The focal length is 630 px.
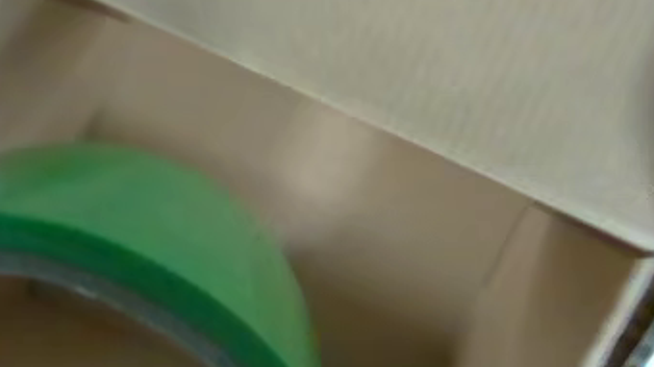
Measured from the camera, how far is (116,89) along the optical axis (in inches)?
10.45

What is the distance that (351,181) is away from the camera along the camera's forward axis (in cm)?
26.7

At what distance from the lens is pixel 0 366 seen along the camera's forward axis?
0.699ft

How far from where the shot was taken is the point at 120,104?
0.875 ft

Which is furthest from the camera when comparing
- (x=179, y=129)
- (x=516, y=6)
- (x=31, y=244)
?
(x=179, y=129)

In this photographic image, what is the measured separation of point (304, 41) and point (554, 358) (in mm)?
119

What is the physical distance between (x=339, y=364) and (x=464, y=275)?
69 millimetres

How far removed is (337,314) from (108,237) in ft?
0.706

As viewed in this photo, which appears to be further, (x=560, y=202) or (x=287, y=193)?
(x=287, y=193)

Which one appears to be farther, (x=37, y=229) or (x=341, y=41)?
(x=341, y=41)

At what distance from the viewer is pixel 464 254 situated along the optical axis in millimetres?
271

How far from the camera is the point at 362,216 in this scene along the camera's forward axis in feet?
0.886

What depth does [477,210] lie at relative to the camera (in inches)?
10.51

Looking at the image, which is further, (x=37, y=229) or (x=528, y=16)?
(x=528, y=16)

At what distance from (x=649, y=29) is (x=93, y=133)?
214mm

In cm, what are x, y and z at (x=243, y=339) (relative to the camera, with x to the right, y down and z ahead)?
(-1.0, 1.8, 7.1)

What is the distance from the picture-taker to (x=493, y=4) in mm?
158

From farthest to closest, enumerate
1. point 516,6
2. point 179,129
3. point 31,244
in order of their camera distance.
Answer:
point 179,129 > point 516,6 > point 31,244

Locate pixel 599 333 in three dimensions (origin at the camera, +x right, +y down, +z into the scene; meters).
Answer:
(0.074, 0.041, 0.171)

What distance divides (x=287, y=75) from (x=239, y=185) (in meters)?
0.116

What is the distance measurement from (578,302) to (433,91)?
0.268ft

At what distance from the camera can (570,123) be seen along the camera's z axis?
0.161 meters

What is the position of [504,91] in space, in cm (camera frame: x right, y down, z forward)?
(4.5, -2.4, 16.1)
